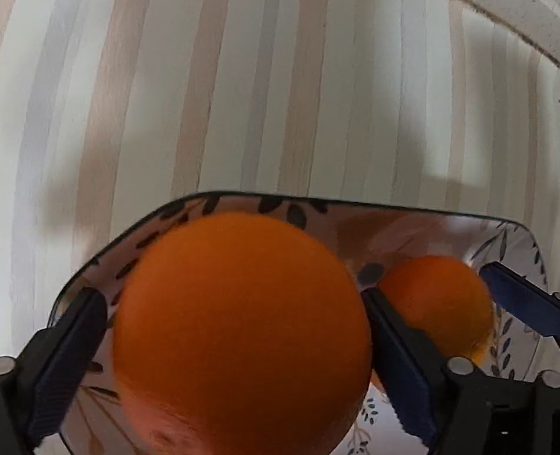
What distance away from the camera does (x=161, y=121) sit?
130 mm

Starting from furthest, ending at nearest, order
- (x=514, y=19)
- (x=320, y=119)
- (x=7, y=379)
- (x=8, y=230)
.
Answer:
1. (x=514, y=19)
2. (x=320, y=119)
3. (x=8, y=230)
4. (x=7, y=379)

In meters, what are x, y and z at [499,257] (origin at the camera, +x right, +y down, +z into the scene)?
(0.127, 0.020, 0.180)

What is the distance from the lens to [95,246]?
0.422ft

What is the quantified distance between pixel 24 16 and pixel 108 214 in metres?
0.095

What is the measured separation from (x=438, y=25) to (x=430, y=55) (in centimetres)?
2.3

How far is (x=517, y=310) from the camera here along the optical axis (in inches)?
5.37

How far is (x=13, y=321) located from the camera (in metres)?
0.120

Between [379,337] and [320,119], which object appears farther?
[320,119]

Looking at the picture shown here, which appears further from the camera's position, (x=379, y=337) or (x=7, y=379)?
(x=379, y=337)

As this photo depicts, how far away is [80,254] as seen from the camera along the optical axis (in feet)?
0.417

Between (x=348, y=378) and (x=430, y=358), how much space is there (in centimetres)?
2.3

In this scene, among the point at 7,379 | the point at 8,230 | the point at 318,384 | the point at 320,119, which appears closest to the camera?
the point at 7,379

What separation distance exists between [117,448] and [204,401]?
0.082 meters

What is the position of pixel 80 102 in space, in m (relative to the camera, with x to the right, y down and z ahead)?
(-0.077, -0.048, 0.119)

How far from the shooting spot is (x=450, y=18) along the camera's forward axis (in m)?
0.169

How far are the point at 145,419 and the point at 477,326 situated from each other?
0.388 feet

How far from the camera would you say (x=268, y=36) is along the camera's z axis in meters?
0.139

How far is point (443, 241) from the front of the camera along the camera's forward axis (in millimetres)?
157

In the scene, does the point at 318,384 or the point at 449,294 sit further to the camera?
the point at 449,294

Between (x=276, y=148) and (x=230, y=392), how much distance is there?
9.8 centimetres

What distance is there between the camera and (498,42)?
18.4 centimetres

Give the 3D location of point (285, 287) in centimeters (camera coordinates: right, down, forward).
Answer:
(0.1, 1.5, 9.1)
